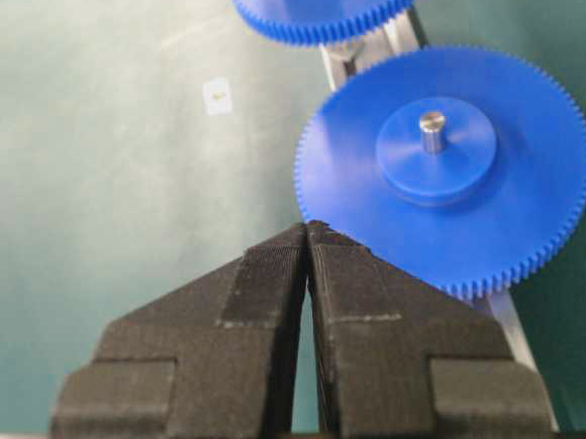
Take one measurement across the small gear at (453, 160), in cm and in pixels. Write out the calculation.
True size: about 14.3 cm
Edge pixels: (332, 98), (576, 223)
Apparent size = sqrt((576 - 332)^2 + (223 - 98)^2) = 274 px
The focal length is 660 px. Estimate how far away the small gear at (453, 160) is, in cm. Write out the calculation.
Distance from the camera = focal length * true size / apparent size = 660 * 14.3 / 274 = 34.4 cm
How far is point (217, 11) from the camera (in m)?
0.494
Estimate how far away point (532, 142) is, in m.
0.321
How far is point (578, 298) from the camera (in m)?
0.332
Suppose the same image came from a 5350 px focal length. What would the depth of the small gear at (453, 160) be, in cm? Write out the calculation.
Distance from the camera = focal length * true size / apparent size = 5350 * 14.3 / 274 = 279.2 cm
